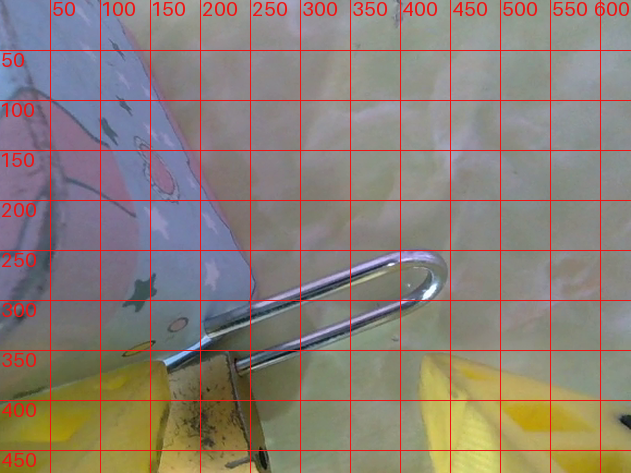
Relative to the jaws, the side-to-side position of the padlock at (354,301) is 0.016 metres to the right.
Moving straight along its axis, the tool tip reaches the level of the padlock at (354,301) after 0.019 metres.
